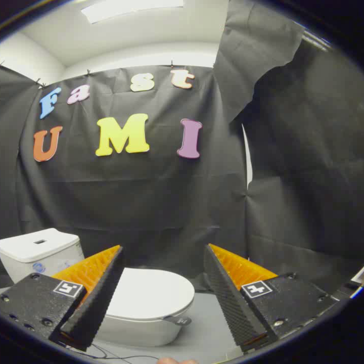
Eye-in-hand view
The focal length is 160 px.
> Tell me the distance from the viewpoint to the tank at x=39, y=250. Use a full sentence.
In this image, the depth of the tank at x=39, y=250 is roughly 34.5 cm.
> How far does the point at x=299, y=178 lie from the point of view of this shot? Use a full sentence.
Looking through the camera, the point at x=299, y=178 is about 53.2 cm away.
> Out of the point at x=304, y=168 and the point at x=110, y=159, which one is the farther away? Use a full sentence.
Measured from the camera, the farther of the point at x=304, y=168 and the point at x=110, y=159 is the point at x=110, y=159.
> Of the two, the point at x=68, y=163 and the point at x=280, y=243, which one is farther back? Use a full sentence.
Out of the point at x=68, y=163 and the point at x=280, y=243, the one further from the camera is the point at x=68, y=163.
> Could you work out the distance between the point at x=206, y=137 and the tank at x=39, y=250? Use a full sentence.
The actual distance between the point at x=206, y=137 and the tank at x=39, y=250 is close to 117.5 cm.
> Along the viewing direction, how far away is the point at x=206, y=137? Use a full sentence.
Along the camera's viewing axis, the point at x=206, y=137 is 108.7 cm out.
